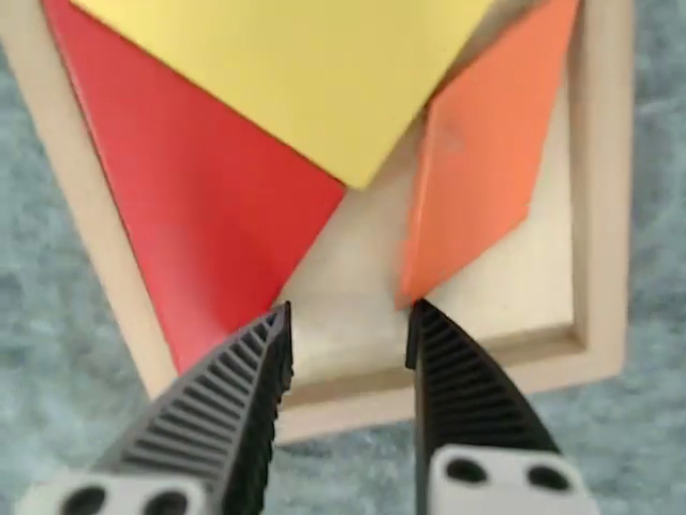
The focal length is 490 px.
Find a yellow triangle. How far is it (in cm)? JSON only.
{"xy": [301, 75], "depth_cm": 9.2}
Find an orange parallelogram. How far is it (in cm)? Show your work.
Position in the image: (482, 161)
Endpoints: (424, 135), (541, 164)
Apparent size = sqrt((541 - 424)^2 + (164 - 135)^2) = 121 px
True size ≈ 2.7 cm
Distance from the camera = focal length * true size / apparent size = 490 * 2.7 / 121 = 10.9 cm
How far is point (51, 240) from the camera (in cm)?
11.8
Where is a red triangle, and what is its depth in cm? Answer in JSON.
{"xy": [194, 205], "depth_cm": 10.2}
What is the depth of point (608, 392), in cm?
13.5
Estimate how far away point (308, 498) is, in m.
0.143
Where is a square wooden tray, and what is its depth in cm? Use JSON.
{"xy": [600, 215], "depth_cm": 10.9}
